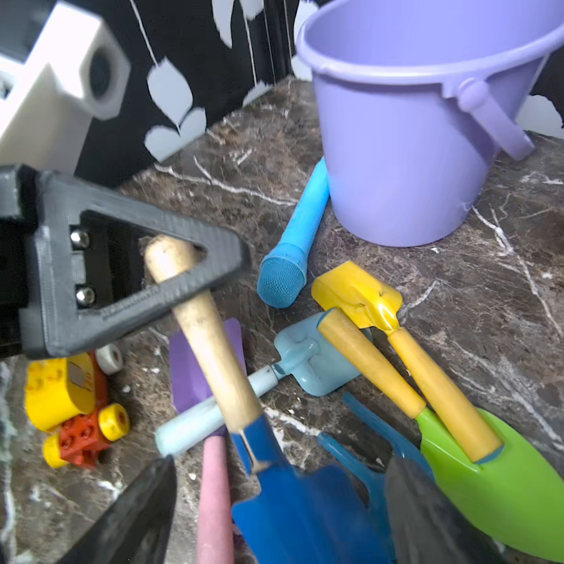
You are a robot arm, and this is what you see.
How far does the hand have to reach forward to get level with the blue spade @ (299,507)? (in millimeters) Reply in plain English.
The gripper's remaining advance to be level with the blue spade @ (299,507) is 18 millimeters.
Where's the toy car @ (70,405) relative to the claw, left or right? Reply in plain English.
Relative to the end effector, the toy car @ (70,405) falls on the left.
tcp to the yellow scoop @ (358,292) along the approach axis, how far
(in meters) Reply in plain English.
Depth-wise, along the approach, the yellow scoop @ (358,292) lies in front of the fingers by 0.206 meters.
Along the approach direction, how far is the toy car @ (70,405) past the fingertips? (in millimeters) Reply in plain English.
In the pointing direction, the distance still to close between the jaws and the toy car @ (70,405) is 119 millimeters.
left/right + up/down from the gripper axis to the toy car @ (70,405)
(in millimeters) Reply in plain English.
Aligning the claw with the toy car @ (70,405) in the gripper frame takes 163 millimeters to the left and 97 millimeters down.
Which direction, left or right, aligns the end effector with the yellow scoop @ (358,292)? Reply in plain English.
The yellow scoop @ (358,292) is positioned to the gripper's right.
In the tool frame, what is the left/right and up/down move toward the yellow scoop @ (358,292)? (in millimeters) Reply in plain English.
In gripper coordinates, pointing the fingers straight at the yellow scoop @ (358,292) calls for a shift of 75 millimeters to the right and 48 millimeters down.
